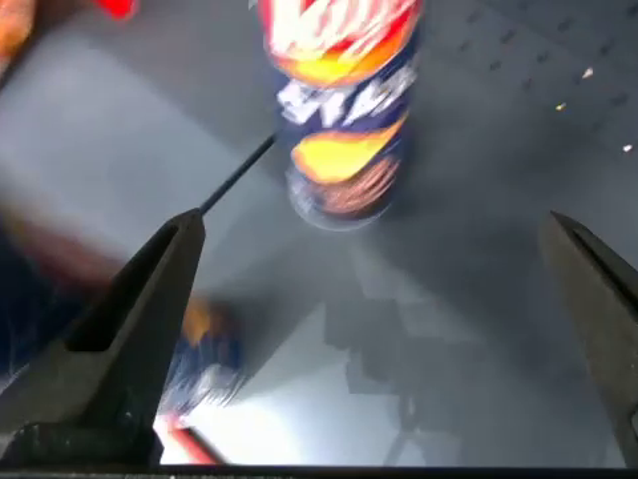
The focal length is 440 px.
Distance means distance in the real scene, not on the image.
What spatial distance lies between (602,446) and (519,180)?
0.159 meters

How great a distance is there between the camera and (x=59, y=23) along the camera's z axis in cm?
35.6

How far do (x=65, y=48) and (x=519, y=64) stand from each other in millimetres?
333

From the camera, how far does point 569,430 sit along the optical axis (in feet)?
0.758

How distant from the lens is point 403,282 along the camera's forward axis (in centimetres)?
26.5

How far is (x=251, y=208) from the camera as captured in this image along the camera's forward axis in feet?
0.954

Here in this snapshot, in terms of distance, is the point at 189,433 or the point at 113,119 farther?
the point at 113,119

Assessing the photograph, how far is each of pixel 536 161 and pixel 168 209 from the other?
0.245 meters

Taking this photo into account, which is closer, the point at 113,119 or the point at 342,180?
the point at 342,180

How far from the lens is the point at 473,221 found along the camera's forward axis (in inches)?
10.84

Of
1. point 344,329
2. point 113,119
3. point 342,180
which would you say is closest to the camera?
point 342,180

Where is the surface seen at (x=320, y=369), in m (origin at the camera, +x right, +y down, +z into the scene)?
(0.002, 0.074, 0.251)

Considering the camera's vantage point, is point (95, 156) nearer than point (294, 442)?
No

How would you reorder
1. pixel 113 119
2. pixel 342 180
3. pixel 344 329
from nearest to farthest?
1. pixel 342 180
2. pixel 344 329
3. pixel 113 119

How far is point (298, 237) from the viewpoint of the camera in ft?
0.920

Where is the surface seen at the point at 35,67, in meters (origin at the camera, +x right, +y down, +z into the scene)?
(-0.214, -0.130, 0.344)

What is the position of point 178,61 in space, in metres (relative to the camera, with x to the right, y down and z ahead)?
(-0.105, -0.133, 0.337)

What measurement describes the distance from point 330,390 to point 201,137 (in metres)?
0.191

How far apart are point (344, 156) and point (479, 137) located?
0.146 metres

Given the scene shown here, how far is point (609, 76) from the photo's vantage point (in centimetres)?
24.7

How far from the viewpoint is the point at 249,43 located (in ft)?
1.107

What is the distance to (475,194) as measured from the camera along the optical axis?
281 millimetres

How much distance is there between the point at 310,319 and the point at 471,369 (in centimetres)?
9.5
